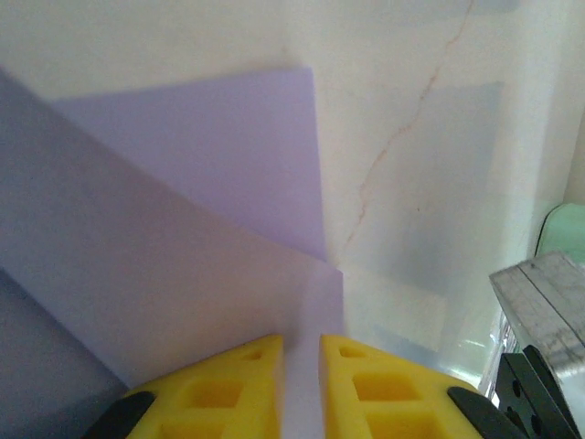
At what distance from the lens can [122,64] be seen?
5.5 cm

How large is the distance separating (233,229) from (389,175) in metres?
0.068

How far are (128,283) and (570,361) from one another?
100 millimetres

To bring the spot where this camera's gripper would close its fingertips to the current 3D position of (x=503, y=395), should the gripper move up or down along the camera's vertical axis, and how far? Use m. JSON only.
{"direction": "down", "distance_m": 0.041}

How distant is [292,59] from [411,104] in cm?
6.2

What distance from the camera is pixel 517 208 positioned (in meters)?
0.297

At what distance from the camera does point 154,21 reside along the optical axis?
0.057m

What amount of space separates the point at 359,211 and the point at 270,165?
43 millimetres

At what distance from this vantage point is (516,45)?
0.205 m

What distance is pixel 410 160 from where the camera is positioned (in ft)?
0.440

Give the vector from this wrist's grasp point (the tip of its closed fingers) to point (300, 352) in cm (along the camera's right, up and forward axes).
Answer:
(0.1, -0.5, 1.3)

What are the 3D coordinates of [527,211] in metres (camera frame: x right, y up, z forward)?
(0.221, 0.007, 0.335)

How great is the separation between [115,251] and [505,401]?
0.552 feet

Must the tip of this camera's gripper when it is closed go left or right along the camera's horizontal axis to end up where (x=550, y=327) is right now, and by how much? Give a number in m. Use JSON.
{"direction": "right", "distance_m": 0.065}

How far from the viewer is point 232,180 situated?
75 mm

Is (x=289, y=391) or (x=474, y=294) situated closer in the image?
(x=289, y=391)

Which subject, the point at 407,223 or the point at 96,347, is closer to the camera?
the point at 96,347

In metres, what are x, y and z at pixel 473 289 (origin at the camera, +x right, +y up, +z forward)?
(0.122, -0.048, 0.242)

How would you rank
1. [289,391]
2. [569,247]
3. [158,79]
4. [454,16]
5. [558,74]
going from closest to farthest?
[158,79] < [289,391] < [454,16] < [558,74] < [569,247]

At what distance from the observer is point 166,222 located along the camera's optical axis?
66 millimetres

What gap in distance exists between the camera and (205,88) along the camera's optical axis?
66 mm

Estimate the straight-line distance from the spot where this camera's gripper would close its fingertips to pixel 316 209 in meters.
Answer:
0.038

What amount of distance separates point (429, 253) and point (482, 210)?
7.8 centimetres

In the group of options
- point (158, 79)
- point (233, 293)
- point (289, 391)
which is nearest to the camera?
point (158, 79)

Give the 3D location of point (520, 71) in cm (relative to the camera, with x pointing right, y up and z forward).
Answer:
(14.2, 9.2, 22.2)

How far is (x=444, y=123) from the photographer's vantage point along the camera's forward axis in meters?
0.151
